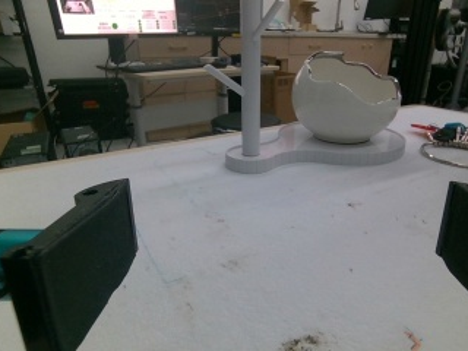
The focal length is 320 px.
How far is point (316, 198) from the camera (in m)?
0.30
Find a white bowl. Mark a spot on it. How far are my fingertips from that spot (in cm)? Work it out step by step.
Where the fingertips would meet: pixel (281, 196), depth ≈ 11.4 cm
White bowl: pixel (345, 98), depth ≈ 35.5 cm
Forward = object depth - fingertip depth = 35.5 - 11.4 = 24.1 cm
Right of the fingertips ≈ 9.3 cm
Down from the fingertips ≈ -9.4 cm
Distance = sqrt(forward^2 + right^2 + down^2) = sqrt(24.1^2 + 9.3^2 + (-9.4)^2) = 27.5 cm
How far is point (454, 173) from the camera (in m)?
0.36
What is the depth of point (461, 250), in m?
0.08
